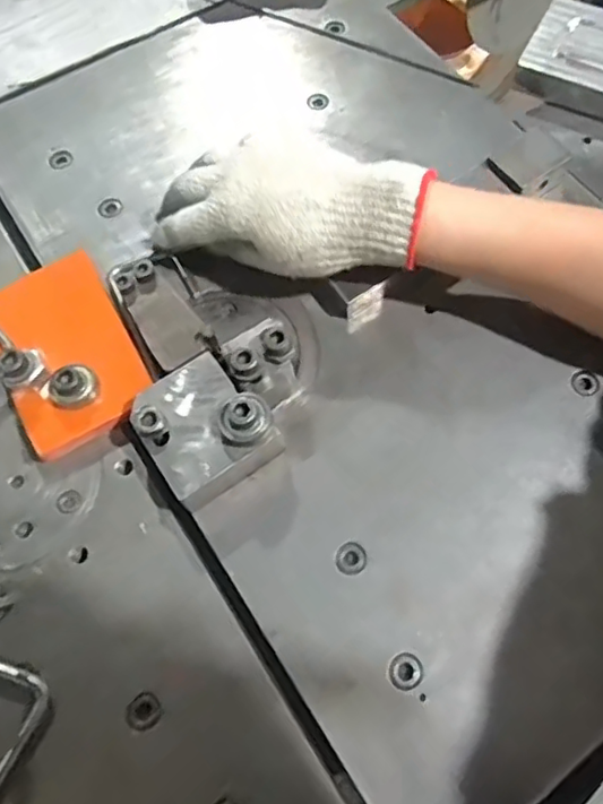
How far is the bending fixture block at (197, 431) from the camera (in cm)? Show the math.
Edge pixels: (170, 373), (242, 480)
Real span ≈ 7.4 cm
Span in pixels = √((242 - 170)² + (480 - 373)²) = 129 px
Focal length ≈ 660 px
Depth = focal length · real span / span in pixels = 660 · 7.4 / 129 = 37.9 cm
